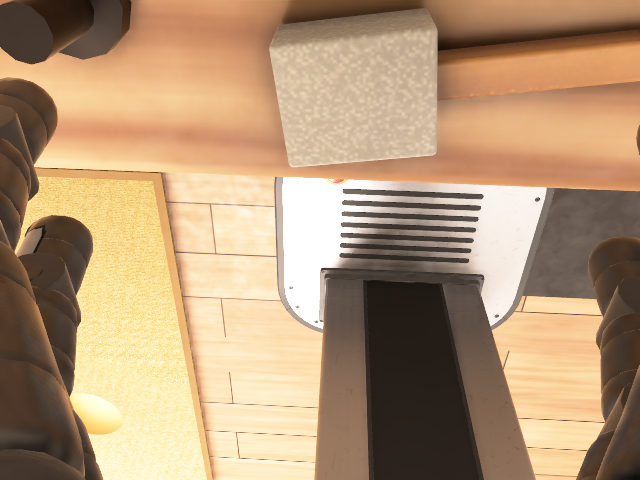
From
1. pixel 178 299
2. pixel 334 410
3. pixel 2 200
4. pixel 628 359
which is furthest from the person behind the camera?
pixel 178 299

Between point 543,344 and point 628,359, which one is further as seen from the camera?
point 543,344

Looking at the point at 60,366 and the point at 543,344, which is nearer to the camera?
the point at 60,366

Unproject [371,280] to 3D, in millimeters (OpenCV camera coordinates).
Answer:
(93, 73, 976)

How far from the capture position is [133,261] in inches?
51.22

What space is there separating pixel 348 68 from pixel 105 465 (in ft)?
6.406

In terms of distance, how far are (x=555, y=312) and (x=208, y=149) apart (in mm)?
1296

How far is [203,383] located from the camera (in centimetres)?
157.6

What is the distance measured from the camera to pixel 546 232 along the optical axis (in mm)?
1197

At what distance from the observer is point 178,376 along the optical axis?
1.536 metres

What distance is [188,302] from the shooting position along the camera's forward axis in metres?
1.394

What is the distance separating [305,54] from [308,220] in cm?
73.7

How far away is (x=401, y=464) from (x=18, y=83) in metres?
0.667

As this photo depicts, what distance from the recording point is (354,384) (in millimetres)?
784

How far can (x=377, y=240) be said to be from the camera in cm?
94.8

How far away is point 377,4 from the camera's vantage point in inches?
8.36

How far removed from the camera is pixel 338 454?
69.2cm

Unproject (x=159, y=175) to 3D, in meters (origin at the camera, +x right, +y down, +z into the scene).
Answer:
(-0.342, -0.137, 1.157)

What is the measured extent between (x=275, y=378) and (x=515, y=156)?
1.389 m

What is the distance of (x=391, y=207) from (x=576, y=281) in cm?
62.2

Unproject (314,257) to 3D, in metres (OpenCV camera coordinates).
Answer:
(-0.010, 0.031, 0.976)

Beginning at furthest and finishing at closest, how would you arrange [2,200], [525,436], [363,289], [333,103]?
[525,436]
[363,289]
[333,103]
[2,200]

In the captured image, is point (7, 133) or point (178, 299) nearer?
point (7, 133)
